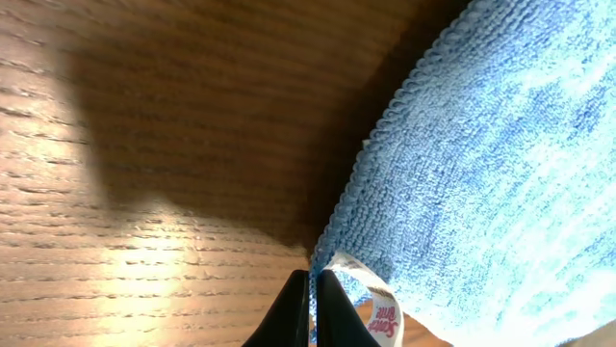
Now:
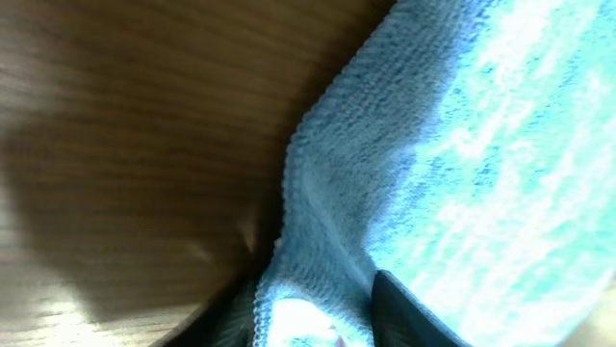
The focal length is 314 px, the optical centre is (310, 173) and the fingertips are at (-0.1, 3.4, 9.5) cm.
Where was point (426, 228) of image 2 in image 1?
[515, 167]
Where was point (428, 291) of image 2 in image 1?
[502, 235]
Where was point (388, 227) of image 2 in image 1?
[481, 159]
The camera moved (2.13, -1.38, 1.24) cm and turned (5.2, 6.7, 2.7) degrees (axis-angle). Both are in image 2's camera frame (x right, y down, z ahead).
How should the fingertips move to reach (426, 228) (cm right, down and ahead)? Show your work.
Match in image 1: (515, 167)
Lens distortion: small
With the camera's turn undone = (515, 167) rotated by (-5.2, -6.7, -2.7) degrees = (466, 187)
Disparity in y = 187 − 228 = -41 px
Pixels from centre = 187 − 173 = 14 px
Depth = (focal length × move down − pixels from centre × move ahead) / disparity = (314 × (-1.38) − 14 × 1.24) / (-41) = (-433.32 − 17.36) / (-41) = -450.68 / (-41) = 11.0 cm
Right of the camera = (x − centre x) × depth / focal length = (426 − 310) × 11.0 / 314 = 4.1 cm
Down from the camera = (y − centre y) × depth / focal length = (228 − 173) × 11.0 / 314 = 1.9 cm
From the fingertips = (right, down, depth) − fingertips = (4.1, 1.9, 11.0) − (-0.1, 3.4, 9.5) = (4.2, -1.5, 1.5) cm
Would the fingertips close on that exact spot? no
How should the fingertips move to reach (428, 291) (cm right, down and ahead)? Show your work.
Match in image 1: (502, 235)
Lens distortion: small
With the camera's turn undone = (502, 235) rotated by (-5.2, -6.7, -2.7) degrees = (461, 252)
Disparity in y = 252 − 291 = -39 px
Pixels from centre = 252 − 173 = 79 px
Depth = (focal length × move down − pixels from centre × move ahead) / disparity = (314 × (-1.38) − 79 × 1.24) / (-39) = (-433.32 − 97.96) / (-39) = -531.28 / (-39) = 13.6 cm
Right of the camera = (x − centre x) × depth / focal length = (428 − 310) × 13.6 / 314 = 5.1 cm
Down from the camera = (y − centre y) × depth / focal length = (291 − 173) × 13.6 / 314 = 5.1 cm
From the fingertips = (right, down, depth) − fingertips = (5.1, 5.1, 13.6) − (-0.1, 3.4, 9.5) = (5.2, 1.7, 4.1) cm
Would the fingertips close on that exact spot? no
